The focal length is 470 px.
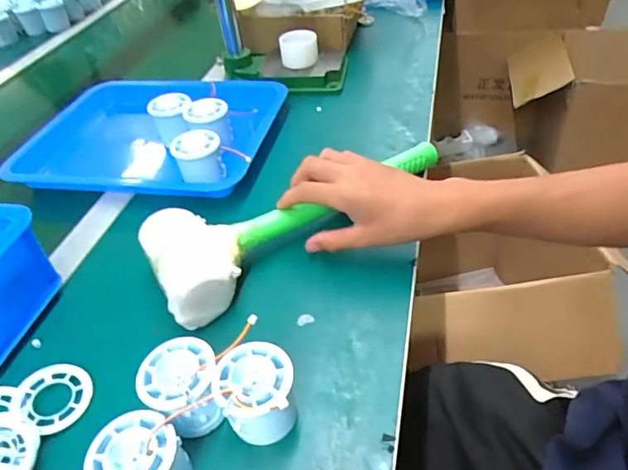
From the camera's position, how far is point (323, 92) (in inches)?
28.46

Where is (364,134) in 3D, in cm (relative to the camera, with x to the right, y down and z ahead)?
(7.1, -14.0, 65.1)

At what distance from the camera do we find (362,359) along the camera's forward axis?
0.383 metres

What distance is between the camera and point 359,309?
0.424 m

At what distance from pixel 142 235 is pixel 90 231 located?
0.138 metres

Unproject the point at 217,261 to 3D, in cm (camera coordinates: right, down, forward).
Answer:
(-8.5, 2.4, 41.3)

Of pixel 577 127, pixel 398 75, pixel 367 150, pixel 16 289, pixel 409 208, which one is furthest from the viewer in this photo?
pixel 577 127

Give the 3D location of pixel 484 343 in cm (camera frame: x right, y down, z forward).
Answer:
(28.5, 18.2, 78.2)

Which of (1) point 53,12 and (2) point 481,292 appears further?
(1) point 53,12

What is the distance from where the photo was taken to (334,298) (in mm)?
438

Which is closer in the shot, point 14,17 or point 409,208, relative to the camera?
point 409,208

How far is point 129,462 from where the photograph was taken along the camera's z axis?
0.299m

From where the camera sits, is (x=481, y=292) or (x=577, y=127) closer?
(x=481, y=292)

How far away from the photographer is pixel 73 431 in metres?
0.360

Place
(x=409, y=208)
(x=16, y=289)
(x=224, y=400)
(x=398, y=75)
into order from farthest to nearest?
(x=398, y=75) > (x=16, y=289) > (x=409, y=208) > (x=224, y=400)

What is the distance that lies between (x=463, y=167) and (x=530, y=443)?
2.320 feet

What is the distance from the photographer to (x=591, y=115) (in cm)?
133.5

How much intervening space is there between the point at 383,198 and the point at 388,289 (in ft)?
0.299

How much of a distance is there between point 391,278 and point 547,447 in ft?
0.702

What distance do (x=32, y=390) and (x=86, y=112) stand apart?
1.697ft

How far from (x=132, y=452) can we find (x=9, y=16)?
1073mm

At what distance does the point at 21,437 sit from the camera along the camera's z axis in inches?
13.56

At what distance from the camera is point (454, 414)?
0.486 meters
